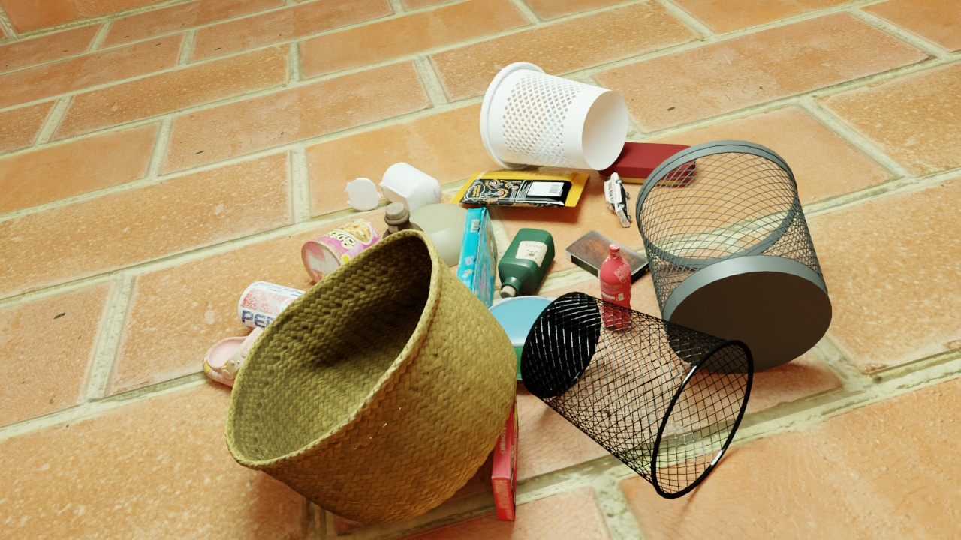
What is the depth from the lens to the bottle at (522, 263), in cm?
105.7
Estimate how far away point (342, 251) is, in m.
1.09
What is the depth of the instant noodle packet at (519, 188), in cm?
123.4
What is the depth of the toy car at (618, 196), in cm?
117.4
